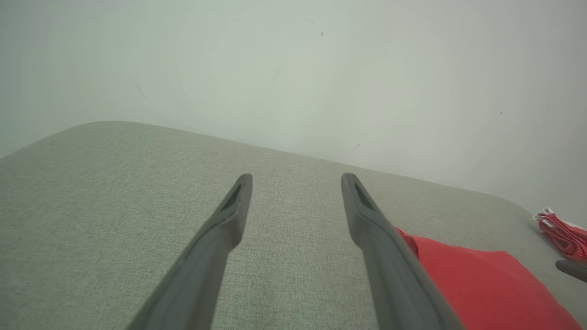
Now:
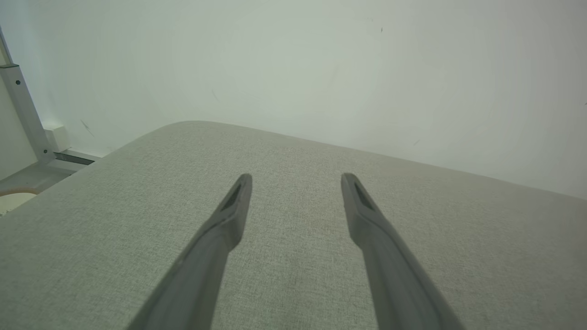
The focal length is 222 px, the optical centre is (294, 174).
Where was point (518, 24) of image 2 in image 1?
[443, 38]
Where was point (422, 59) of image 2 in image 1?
[358, 66]
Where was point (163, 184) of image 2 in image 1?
[51, 203]
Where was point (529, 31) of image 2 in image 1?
[452, 46]
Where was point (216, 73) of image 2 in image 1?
[142, 67]
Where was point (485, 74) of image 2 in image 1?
[415, 84]
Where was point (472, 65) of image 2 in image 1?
[403, 74]
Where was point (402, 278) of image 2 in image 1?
on the gripper
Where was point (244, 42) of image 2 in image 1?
[174, 34]
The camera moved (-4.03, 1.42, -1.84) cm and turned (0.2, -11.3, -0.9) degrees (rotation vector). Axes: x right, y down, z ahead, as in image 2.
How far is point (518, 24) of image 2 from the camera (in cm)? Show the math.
In image 1: (443, 38)
Lens distortion: too large to triangulate
Depth by eye ≈ 46.2 cm
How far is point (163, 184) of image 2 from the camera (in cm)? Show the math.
In image 1: (51, 203)
Lens distortion: too large to triangulate
Depth by eye ≈ 28.4 cm
